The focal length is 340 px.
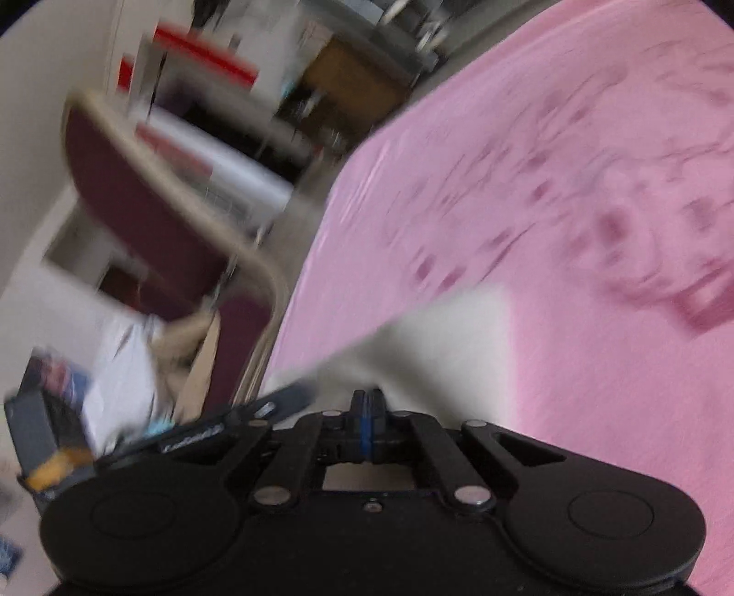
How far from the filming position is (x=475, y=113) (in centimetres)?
21.5

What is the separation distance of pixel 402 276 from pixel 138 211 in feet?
1.53

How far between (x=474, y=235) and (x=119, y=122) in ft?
1.57

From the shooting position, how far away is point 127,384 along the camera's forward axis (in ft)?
0.96

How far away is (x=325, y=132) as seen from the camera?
2.08 meters

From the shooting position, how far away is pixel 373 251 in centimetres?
24.5

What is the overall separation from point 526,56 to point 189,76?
397.9 centimetres

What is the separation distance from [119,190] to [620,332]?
60.8 cm

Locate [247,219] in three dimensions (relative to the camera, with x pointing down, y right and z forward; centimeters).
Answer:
(-109.1, -141.9, 353.8)

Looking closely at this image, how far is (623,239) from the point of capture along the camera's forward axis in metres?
0.09

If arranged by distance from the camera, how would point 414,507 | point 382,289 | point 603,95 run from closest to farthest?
point 414,507
point 603,95
point 382,289

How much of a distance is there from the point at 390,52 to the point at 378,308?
82.26 inches

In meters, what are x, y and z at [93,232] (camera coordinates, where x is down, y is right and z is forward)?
(-1.325, -4.390, 3.883)

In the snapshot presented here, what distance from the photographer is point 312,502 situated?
2.09 inches

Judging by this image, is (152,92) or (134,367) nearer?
(134,367)

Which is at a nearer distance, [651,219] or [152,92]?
[651,219]

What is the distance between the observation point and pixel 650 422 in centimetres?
6.6

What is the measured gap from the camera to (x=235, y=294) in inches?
16.03

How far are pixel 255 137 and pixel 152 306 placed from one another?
2.57 meters

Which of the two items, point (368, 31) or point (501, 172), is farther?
point (368, 31)

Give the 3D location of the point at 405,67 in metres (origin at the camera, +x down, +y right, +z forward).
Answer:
(-1.514, 0.188, 1.659)

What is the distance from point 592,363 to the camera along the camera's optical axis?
8.9cm

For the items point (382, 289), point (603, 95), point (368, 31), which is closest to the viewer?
point (603, 95)
